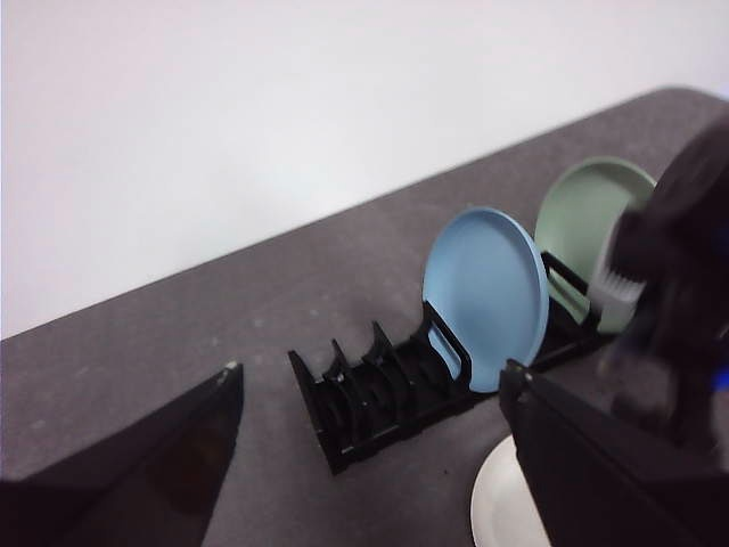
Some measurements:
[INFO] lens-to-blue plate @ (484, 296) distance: 58.7 cm.
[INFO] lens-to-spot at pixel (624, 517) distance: 8.1 cm.
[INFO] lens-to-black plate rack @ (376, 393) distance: 59.4 cm.
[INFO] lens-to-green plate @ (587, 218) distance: 62.6 cm.
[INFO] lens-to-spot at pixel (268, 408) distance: 62.8 cm.
